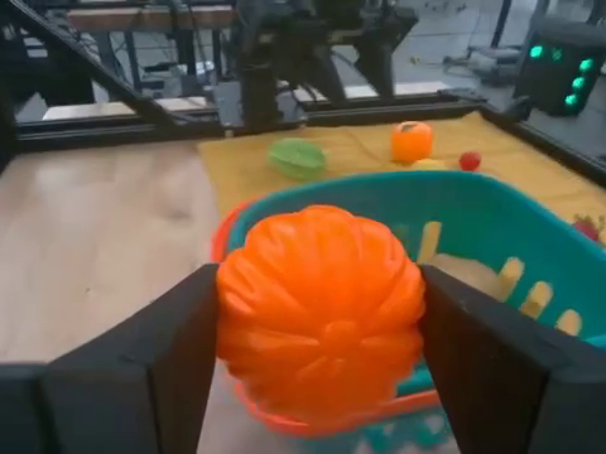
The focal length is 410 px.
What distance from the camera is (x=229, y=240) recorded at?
25.4 cm

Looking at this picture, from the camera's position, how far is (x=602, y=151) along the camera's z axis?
277.3 centimetres

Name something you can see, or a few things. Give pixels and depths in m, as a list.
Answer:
- orange pumpkin-like toy [321, 313]: 0.084 m

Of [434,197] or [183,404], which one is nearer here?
[183,404]

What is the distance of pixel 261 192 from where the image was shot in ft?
1.547

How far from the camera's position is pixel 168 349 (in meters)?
0.065

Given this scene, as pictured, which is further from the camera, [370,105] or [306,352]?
[370,105]

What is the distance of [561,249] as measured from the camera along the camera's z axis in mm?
287

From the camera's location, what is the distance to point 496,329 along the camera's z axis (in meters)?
0.073

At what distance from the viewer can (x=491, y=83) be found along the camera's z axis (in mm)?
3769

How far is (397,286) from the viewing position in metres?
0.092

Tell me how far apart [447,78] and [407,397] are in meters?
3.987

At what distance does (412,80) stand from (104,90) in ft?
11.512

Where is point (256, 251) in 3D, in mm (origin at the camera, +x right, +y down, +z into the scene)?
(-10, 5, 92)

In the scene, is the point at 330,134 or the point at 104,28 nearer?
the point at 330,134

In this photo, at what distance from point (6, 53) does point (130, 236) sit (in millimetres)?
326

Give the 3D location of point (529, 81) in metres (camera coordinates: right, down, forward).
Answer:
(1.831, -1.184, 3.456)

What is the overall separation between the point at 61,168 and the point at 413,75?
371.0 cm
